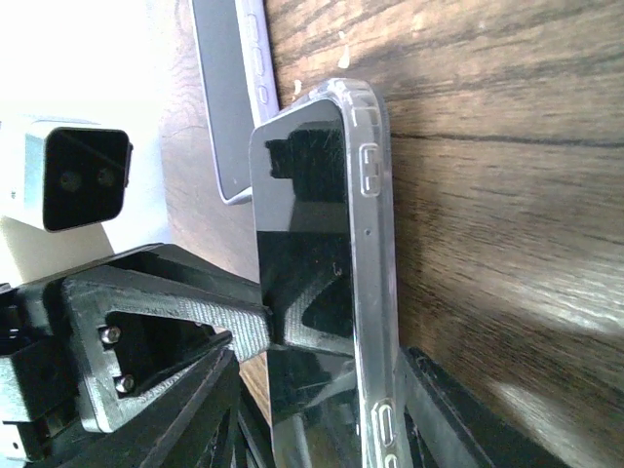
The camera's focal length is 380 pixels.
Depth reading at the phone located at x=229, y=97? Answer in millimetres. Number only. 182
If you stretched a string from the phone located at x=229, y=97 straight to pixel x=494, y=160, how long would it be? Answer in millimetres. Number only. 141
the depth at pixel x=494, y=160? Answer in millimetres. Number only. 75
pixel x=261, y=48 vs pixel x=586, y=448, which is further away pixel x=261, y=48
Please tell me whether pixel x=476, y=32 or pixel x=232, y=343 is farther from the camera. pixel x=232, y=343
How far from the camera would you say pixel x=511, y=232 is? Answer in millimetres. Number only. 74
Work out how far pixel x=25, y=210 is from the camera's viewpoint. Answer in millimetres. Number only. 145
